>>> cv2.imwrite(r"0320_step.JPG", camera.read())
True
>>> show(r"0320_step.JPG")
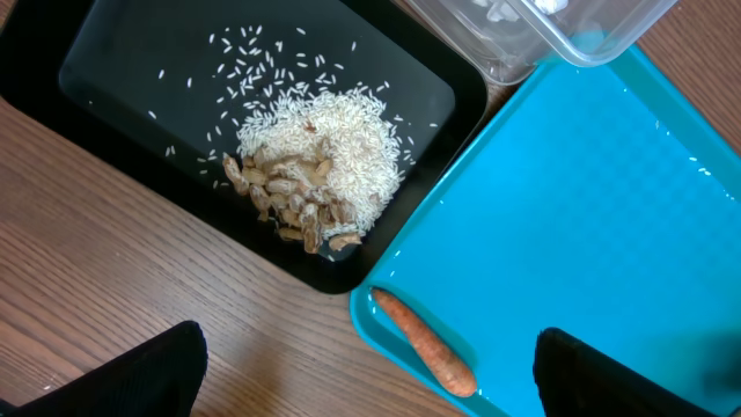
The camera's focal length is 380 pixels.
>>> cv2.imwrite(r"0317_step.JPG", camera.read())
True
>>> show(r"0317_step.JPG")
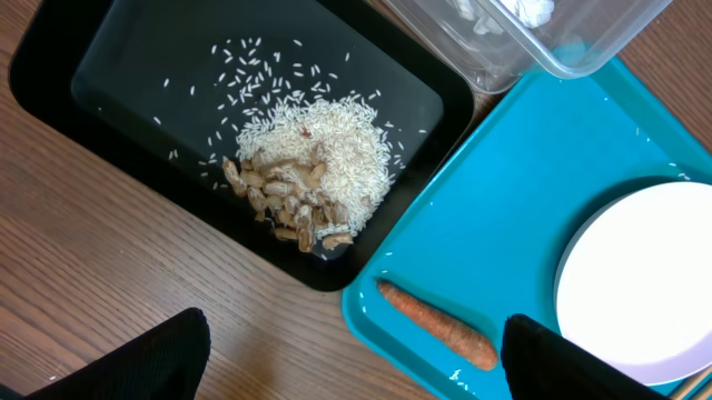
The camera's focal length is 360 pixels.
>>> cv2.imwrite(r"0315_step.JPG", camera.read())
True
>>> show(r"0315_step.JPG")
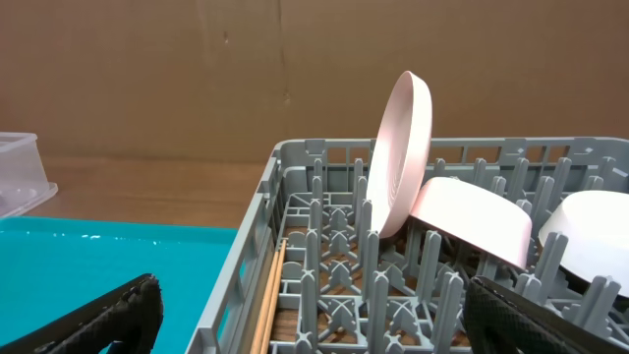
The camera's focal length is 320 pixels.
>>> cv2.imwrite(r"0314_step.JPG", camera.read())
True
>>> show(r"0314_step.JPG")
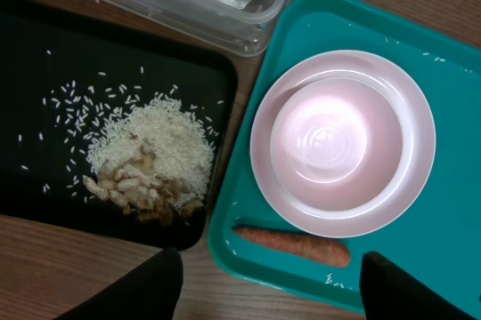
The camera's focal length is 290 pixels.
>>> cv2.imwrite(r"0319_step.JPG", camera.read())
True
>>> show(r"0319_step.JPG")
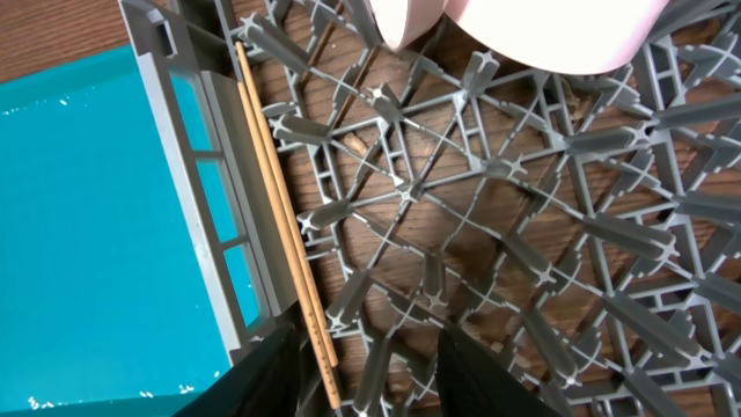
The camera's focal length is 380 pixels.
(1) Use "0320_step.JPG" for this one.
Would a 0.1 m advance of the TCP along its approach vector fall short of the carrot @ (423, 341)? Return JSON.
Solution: {"estimate": true}
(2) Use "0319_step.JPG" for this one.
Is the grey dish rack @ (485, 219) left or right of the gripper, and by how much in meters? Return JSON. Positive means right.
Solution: {"right_m": 0.082}
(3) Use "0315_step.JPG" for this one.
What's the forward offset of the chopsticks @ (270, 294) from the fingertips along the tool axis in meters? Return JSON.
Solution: {"estimate_m": 0.154}
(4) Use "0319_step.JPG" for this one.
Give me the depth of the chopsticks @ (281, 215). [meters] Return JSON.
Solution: {"estimate_m": 0.260}
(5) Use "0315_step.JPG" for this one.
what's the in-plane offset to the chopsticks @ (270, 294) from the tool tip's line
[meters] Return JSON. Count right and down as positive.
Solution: {"right_m": -0.040, "down_m": 0.156}
